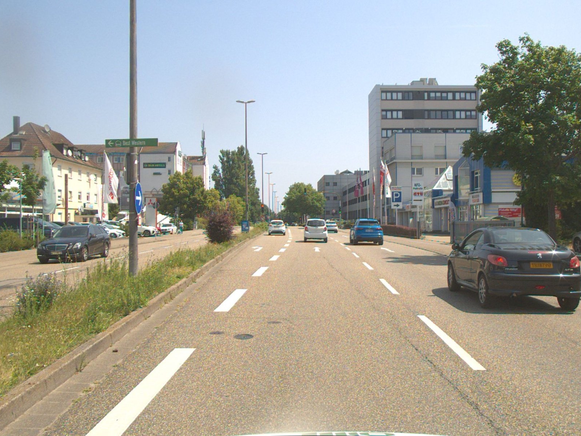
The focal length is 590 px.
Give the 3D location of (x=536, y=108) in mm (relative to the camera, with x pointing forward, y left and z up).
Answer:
(24355, -10407, 4405)

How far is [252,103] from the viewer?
45.8m

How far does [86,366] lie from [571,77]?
2022cm

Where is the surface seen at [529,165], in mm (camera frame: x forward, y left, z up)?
(21661, -8983, 1877)

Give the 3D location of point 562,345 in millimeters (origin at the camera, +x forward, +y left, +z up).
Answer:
(7356, -3478, -1550)

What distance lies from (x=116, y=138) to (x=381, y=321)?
6.10 metres

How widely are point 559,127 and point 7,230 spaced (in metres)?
32.1

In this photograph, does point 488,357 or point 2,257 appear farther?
point 2,257

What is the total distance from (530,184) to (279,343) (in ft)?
57.8

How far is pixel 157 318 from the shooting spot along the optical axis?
9578 millimetres

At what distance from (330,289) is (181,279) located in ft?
11.5

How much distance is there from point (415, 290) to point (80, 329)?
8006 mm

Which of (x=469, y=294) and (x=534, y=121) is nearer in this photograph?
(x=469, y=294)

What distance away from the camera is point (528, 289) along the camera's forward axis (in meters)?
8.97

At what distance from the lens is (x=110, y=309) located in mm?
8501

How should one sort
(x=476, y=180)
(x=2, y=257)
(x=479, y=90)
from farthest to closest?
(x=476, y=180) > (x=2, y=257) > (x=479, y=90)

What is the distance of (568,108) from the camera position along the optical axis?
22960 millimetres

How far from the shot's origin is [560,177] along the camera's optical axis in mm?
22008

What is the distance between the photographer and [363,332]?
8.36 meters

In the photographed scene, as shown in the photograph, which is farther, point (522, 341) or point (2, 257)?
point (2, 257)

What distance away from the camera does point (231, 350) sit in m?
7.23

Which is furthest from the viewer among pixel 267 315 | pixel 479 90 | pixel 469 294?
pixel 479 90

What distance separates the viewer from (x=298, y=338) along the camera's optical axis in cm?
804
